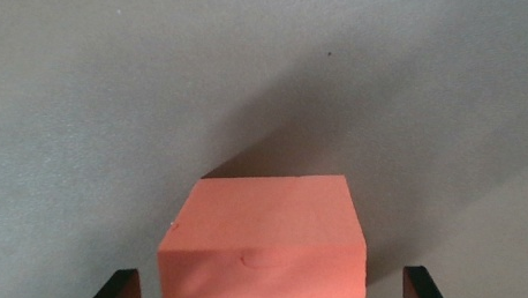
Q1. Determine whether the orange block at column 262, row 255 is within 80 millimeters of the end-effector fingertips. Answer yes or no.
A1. yes

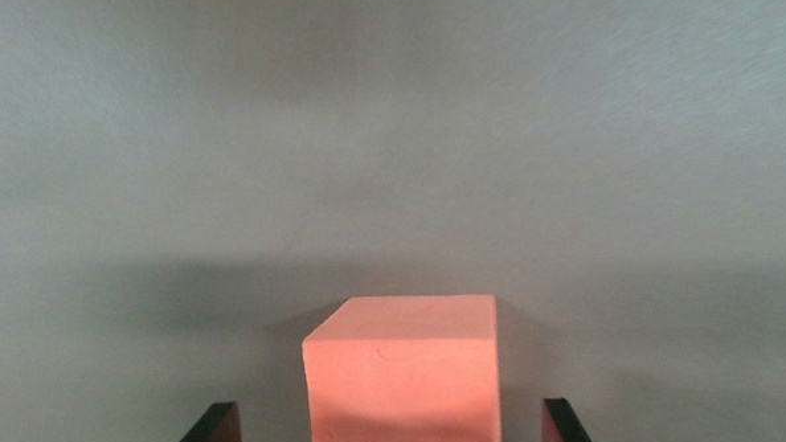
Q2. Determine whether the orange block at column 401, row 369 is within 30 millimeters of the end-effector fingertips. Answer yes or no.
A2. yes

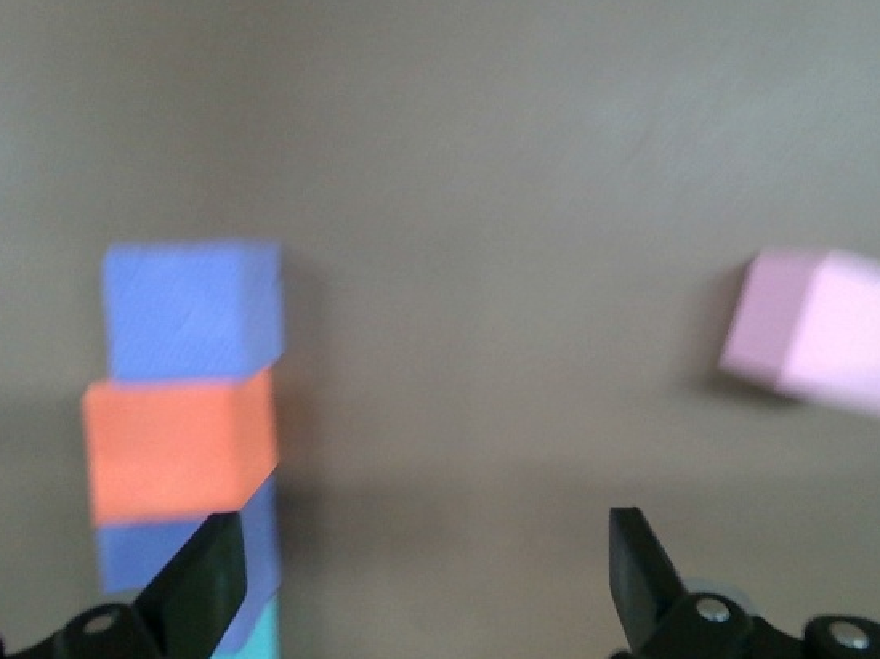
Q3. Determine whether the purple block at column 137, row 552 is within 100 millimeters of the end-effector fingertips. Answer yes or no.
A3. no

